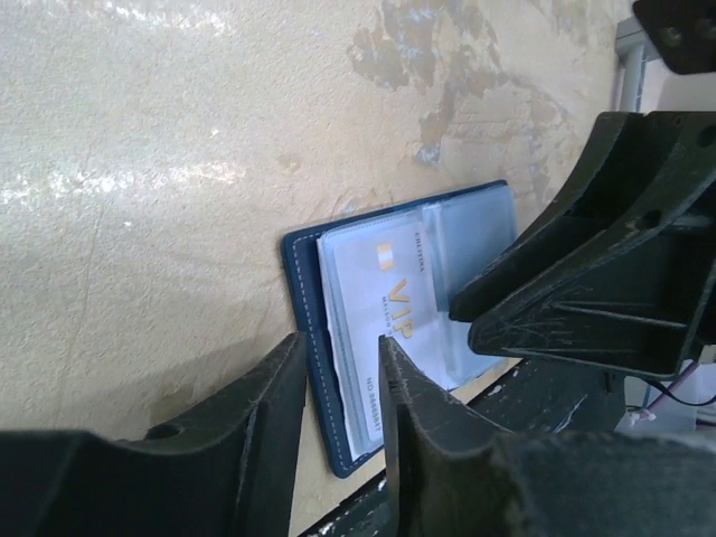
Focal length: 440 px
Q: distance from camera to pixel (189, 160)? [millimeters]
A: 138 mm from the camera.
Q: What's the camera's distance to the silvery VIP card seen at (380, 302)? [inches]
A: 7.2 in.
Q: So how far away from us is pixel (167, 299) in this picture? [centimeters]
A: Roughly 13.4 cm from the viewpoint.
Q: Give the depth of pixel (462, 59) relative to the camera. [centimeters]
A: Approximately 23.8 cm.
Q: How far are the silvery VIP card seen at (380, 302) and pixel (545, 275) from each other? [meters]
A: The distance is about 0.067 m.
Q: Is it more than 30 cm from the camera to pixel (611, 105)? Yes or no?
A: Yes
